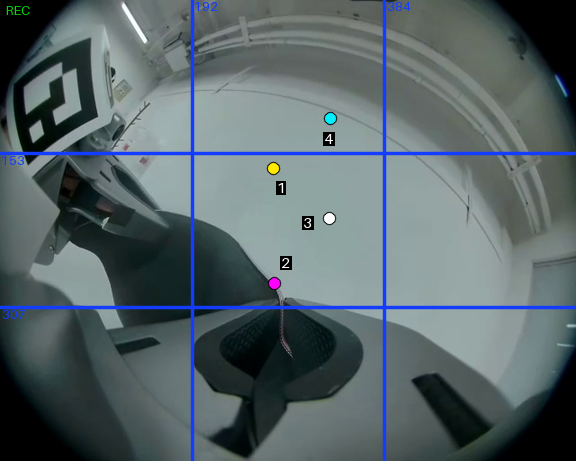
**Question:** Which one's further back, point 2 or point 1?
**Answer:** point 1

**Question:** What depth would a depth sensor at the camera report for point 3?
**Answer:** 0.570 meters

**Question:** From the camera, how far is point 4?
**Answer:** 0.706 meters

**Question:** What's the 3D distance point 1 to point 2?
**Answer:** 0.540 meters

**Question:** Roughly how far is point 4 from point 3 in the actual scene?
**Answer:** 0.690 meters

